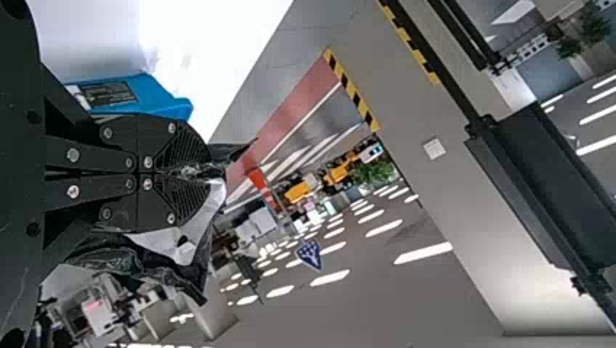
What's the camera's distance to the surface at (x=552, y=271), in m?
About 2.04 meters.

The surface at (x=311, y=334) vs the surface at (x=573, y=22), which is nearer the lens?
The surface at (x=311, y=334).

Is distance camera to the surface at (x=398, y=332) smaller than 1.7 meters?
No.

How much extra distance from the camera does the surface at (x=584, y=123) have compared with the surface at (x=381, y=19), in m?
About 3.75 meters.

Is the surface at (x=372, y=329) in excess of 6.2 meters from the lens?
No.

